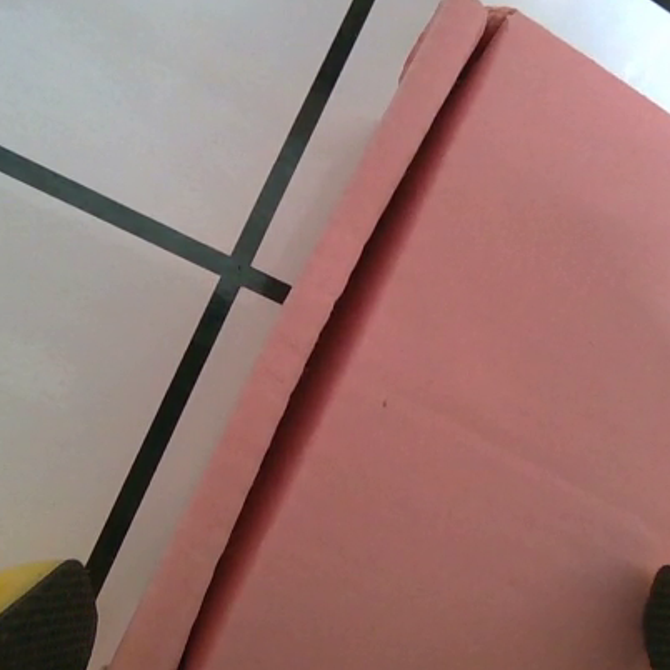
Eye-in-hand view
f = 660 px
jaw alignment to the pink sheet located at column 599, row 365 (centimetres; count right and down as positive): [3.2, -3.0]
